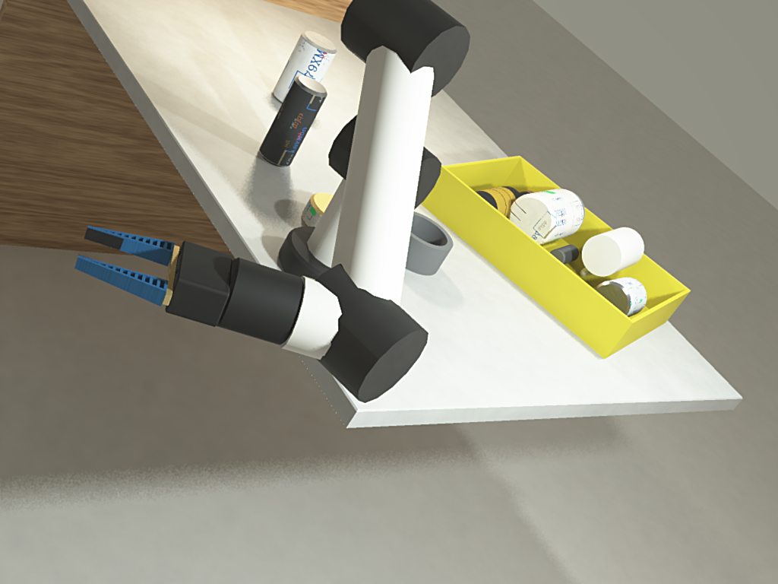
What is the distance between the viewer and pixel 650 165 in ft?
18.305

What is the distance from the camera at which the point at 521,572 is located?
7.491 feet

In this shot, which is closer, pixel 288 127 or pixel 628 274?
pixel 288 127

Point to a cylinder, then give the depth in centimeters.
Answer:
(566, 254), 183.0 centimeters

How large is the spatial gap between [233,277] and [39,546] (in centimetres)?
92.7

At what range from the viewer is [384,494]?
2264 mm

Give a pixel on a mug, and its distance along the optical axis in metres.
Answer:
(611, 252), 1.773 metres

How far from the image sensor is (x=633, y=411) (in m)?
1.596

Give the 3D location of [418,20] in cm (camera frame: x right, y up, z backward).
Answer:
(3.1, 28.3, -111.2)

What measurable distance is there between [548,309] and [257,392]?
2.843 feet

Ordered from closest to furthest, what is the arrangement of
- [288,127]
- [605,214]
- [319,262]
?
[319,262]
[288,127]
[605,214]

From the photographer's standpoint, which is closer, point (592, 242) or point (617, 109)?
point (592, 242)

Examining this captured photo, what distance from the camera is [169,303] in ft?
3.242

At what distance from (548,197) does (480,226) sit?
15.4 centimetres

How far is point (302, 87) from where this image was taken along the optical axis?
5.073ft

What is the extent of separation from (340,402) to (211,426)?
99.6 centimetres

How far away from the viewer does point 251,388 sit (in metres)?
2.330

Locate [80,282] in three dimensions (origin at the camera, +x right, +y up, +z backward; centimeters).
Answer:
(-67.4, 2.1, -233.0)

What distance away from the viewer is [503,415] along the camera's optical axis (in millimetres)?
1391
